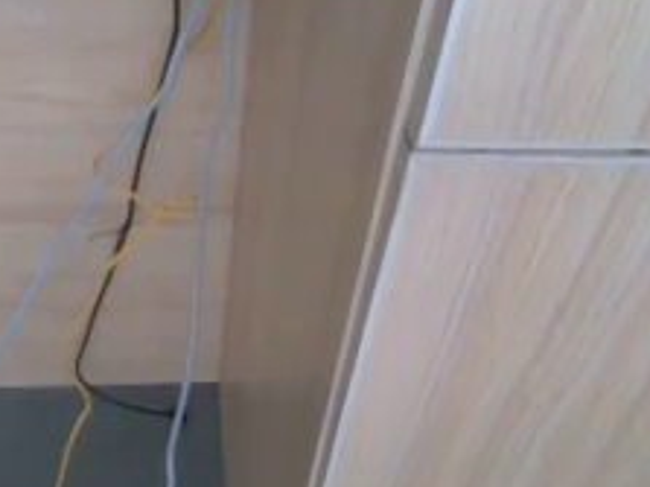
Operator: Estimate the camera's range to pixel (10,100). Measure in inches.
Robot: Maybe 37.4 inches.
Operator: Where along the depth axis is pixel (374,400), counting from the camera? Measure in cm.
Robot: Close to 52.2 centimetres.
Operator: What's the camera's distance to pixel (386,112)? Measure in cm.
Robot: The depth is 41.3 centimetres.
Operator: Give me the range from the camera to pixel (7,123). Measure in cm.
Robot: It's 97.0 centimetres away.
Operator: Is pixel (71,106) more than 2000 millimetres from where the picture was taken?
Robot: No
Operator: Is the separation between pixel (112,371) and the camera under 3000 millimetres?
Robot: Yes
